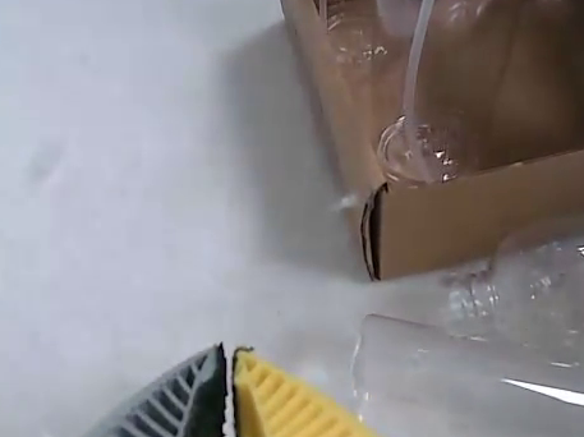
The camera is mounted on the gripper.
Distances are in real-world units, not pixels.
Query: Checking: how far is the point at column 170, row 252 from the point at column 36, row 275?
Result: 0.065 m
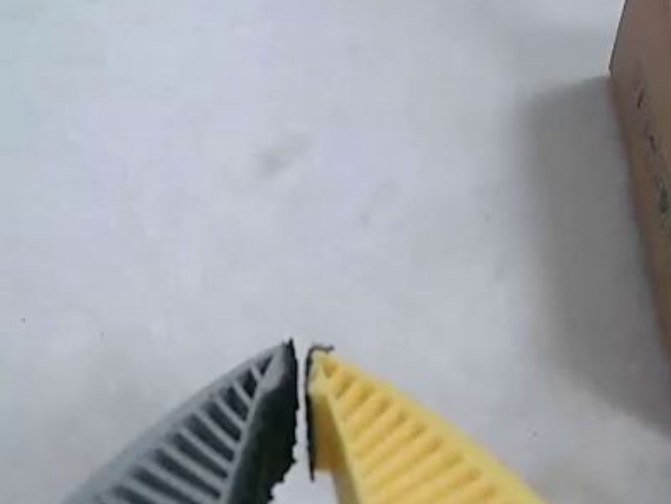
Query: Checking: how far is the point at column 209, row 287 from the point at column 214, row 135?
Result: 0.084 m
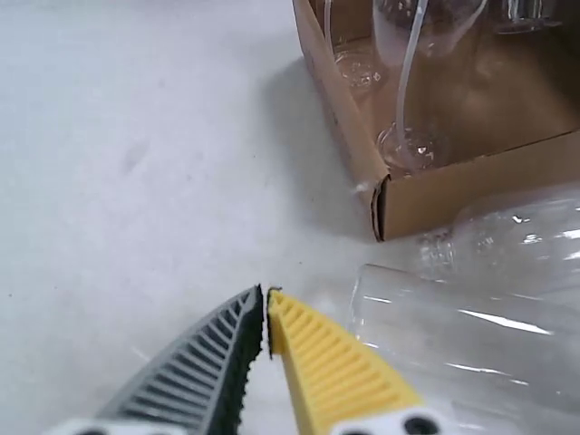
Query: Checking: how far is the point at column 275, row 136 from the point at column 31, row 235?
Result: 0.180 m
